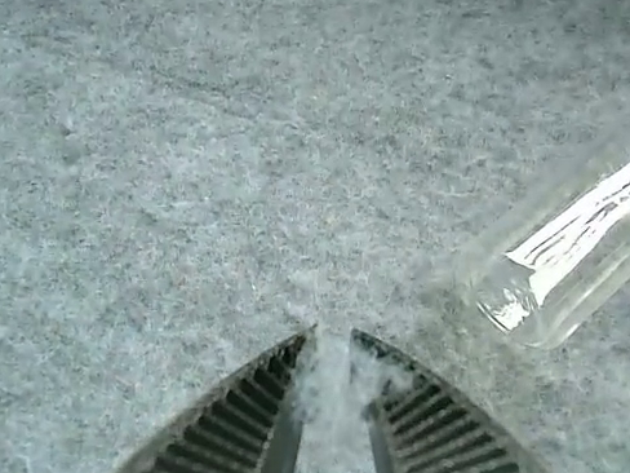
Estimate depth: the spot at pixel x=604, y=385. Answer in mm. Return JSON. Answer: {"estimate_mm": 187}
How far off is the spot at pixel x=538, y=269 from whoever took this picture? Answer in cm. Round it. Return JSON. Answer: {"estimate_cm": 20}
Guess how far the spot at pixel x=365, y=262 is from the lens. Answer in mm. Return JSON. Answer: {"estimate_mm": 208}
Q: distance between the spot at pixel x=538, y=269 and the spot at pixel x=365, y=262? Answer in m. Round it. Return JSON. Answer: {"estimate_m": 0.06}
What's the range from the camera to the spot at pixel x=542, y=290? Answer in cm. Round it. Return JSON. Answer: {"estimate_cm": 20}
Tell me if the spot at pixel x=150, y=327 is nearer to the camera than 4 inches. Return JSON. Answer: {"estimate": false}
